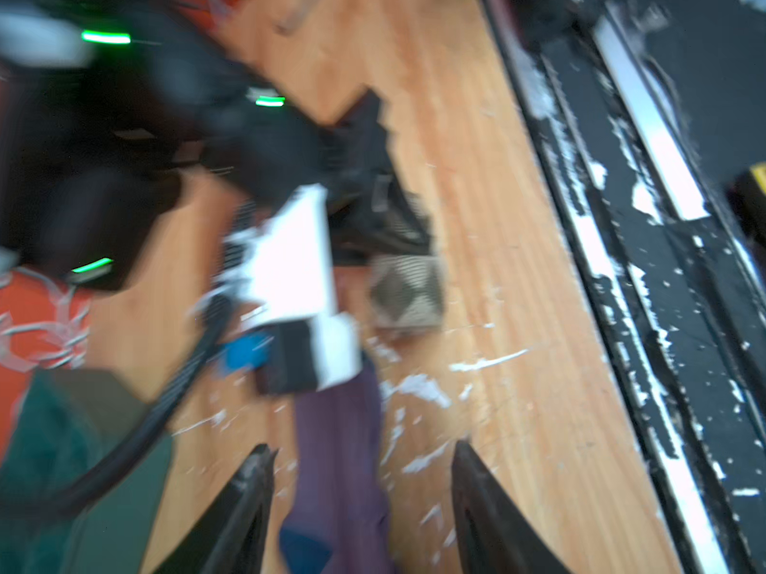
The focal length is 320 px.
[request] Before grasping the purple sock seen at (339,501), should you move the gripper right?
[reply] No
[request] How much further along its pointing direction must the tool tip go to reach the level of the purple sock seen at (339,501)? Roughly is fine.
[reply] Approx. 8 cm
[request] Which direction along the image's vertical axis must the gripper shift to point at the purple sock seen at (339,501)?
[reply] Down
